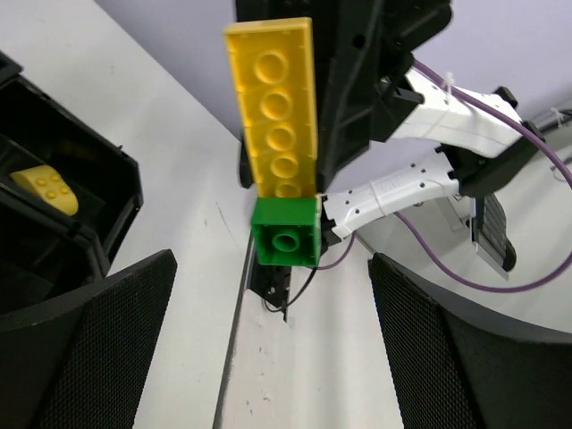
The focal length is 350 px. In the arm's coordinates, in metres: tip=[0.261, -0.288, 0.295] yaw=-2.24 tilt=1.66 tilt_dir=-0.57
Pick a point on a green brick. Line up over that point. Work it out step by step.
Green brick: pixel (286, 232)
Spot straight below the gripper: (22, 406)
Offset right in the picture ≈ 0.007 m
Offset up in the picture ≈ 0.018 m
Picture right, in the arm's axes = (cos(yaw), sin(yaw)) = (cos(-2.24), sin(-2.24)) = (-0.620, -0.784)
Picture up, in the arm's axes = (-sin(yaw), cos(yaw)) = (0.784, -0.620)
Move = offset right · picture right + offset up · picture up = 0.007 · (-0.620, -0.784) + 0.018 · (0.784, -0.620) = (0.010, -0.017) m
New position = tip + move = (0.261, -0.288) + (0.010, -0.017) = (0.271, -0.305) m
Distance to move = √(0.010² + (-0.017)²) = 0.01972 m
Lined up already (within 0.02 m)? 0.01972 < 0.02, so yes
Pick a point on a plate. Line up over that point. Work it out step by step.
Plate: pixel (273, 107)
Spot straight below the gripper: (22, 406)
Offset right in the picture ≈ -0.036 m (measured in the arm's xy plane; from this camera angle, the point appears right of the landing spot)
Offset up in the picture ≈ 0.040 m
Picture right, in the arm's axes = (cos(yaw), sin(yaw)) = (cos(-2.24), sin(-2.24)) = (-0.620, -0.784)
Picture up, in the arm's axes = (-sin(yaw), cos(yaw)) = (0.784, -0.620)
Move = offset right · picture right + offset up · picture up = -0.036 · (-0.620, -0.784) + 0.040 · (0.784, -0.620) = (0.054, 0.003) m
New position = tip + move = (0.261, -0.288) + (0.054, 0.003) = (0.315, -0.285) m
Distance to move = √(0.054² + 0.003²) = 0.054 m
Lined up already (within 0.02 m)? 0.054 ≥ 0.02, so no
